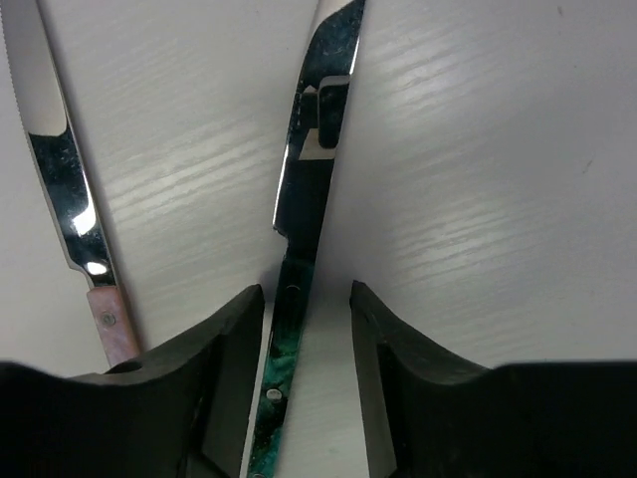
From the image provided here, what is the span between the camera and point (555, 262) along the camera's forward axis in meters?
0.14

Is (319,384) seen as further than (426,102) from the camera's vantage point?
Yes

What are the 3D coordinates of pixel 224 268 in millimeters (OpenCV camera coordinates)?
(-37, 10, 151)

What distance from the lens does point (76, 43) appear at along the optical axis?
0.425 feet

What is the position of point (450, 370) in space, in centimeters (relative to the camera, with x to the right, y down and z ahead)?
(2.3, 2.3, 6.9)

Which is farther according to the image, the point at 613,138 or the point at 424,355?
the point at 613,138

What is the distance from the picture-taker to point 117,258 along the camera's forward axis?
0.499ft

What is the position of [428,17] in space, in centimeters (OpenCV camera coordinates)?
(3.4, -7.0, 12.1)

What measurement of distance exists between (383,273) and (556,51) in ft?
0.30

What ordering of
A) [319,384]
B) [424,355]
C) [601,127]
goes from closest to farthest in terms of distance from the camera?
[424,355] → [601,127] → [319,384]

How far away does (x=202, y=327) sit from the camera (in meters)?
0.10

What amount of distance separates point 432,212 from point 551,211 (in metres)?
0.04

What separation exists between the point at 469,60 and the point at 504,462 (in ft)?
0.40

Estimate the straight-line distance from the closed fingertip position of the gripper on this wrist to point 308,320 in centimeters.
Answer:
1.2

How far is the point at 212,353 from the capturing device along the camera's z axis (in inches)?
3.36

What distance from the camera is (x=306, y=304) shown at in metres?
0.15

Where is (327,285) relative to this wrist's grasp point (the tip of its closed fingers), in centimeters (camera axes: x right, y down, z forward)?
(0.8, -0.3, 0.0)

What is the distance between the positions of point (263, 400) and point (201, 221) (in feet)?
0.25

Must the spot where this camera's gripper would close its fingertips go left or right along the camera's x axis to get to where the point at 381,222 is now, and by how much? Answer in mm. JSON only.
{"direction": "right", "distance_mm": 27}

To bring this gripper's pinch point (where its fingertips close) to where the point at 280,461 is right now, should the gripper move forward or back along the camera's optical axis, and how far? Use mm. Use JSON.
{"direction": "forward", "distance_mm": 28}

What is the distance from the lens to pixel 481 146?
0.431ft

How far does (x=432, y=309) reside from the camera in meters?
0.15

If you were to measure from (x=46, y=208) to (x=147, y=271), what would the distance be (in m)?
0.04

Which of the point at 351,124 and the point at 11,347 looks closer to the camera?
the point at 351,124

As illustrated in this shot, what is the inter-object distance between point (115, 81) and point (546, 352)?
18.7 centimetres

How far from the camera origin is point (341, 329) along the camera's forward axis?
0.15 meters

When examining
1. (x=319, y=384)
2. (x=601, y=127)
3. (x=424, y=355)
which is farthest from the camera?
(x=319, y=384)
